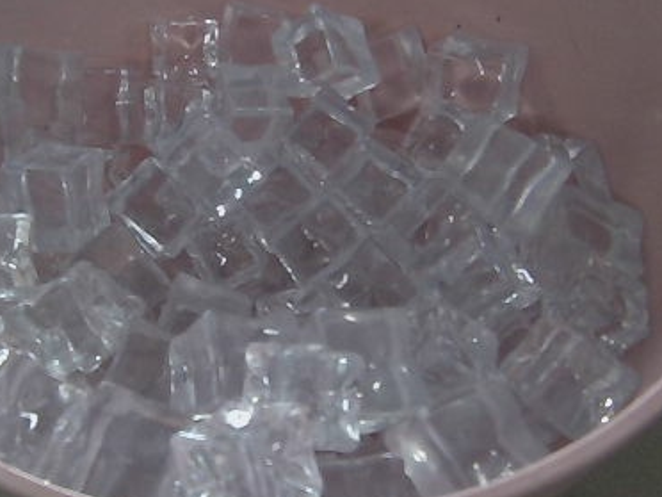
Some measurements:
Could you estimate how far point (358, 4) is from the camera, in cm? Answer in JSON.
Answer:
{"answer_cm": 26.3}
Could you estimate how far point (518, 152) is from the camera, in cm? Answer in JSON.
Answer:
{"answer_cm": 21.3}
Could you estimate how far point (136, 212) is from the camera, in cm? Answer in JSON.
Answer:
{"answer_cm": 21.8}
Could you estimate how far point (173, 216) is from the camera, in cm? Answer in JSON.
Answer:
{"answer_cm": 22.1}
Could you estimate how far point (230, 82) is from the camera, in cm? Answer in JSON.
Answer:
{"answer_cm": 24.4}
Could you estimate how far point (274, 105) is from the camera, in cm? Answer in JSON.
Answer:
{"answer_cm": 24.1}
